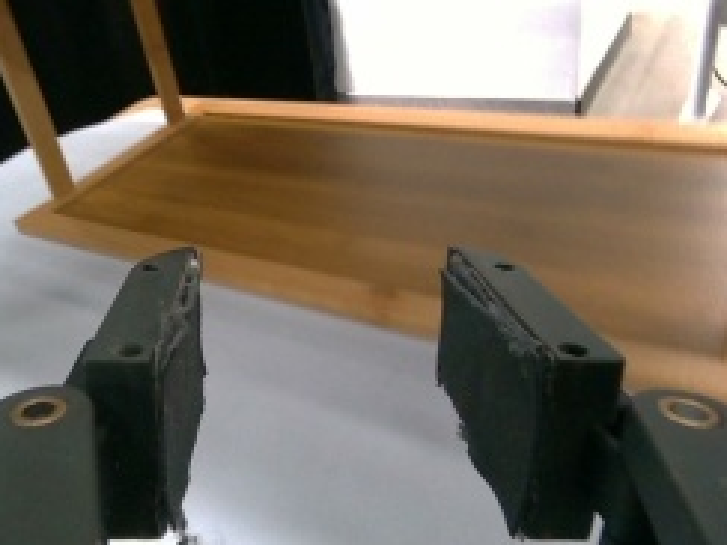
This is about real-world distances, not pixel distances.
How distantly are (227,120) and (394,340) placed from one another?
32.5 centimetres

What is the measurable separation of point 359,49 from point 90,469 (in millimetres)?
2103

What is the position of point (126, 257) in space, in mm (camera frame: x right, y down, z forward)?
(-152, -10, 399)

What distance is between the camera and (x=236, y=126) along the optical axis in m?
0.548

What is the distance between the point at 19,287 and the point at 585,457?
403mm

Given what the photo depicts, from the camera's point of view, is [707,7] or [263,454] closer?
[263,454]

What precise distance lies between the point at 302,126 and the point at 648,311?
0.311m

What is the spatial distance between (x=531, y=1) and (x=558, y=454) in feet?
6.187

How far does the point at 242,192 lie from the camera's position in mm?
450

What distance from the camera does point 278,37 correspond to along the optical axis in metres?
1.800

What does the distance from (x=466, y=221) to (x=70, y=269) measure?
25.3 cm

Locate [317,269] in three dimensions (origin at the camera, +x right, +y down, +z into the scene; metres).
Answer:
(-0.027, -0.002, 0.364)

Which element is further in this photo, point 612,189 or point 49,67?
point 49,67

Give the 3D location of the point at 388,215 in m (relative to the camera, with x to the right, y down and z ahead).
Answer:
(0.014, -0.035, 0.399)

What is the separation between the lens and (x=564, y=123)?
0.459 metres

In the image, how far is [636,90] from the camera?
78.88 inches

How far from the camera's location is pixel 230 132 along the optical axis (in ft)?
1.762

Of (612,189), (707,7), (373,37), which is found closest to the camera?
(612,189)

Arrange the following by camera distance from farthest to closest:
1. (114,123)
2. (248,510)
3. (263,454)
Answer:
(114,123) > (263,454) > (248,510)

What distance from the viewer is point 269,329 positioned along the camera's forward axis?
1.091ft

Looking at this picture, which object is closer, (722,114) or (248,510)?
(248,510)

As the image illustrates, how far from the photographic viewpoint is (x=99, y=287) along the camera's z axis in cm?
38.2

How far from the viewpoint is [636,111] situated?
1.901 metres
